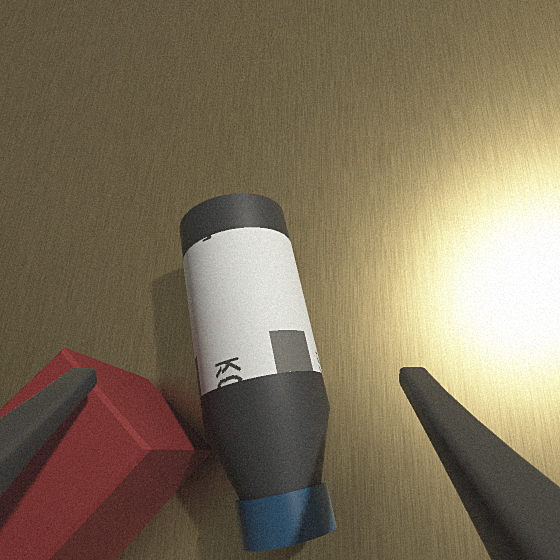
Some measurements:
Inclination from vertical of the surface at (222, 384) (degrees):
64
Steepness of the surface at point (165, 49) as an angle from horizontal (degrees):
0
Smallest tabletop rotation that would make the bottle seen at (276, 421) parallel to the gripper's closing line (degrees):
79
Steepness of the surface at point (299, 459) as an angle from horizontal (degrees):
40
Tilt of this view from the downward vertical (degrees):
23
